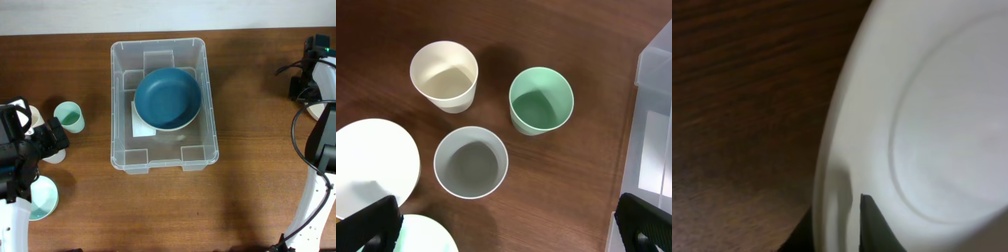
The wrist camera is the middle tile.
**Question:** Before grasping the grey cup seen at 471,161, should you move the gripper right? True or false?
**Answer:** False.

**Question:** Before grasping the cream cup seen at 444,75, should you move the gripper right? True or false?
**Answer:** False.

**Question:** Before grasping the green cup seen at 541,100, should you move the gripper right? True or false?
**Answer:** True.

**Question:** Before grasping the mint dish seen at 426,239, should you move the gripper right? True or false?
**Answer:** False.

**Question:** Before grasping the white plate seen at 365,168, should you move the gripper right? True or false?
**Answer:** False.

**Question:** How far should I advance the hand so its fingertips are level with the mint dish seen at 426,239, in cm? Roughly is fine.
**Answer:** 13 cm.

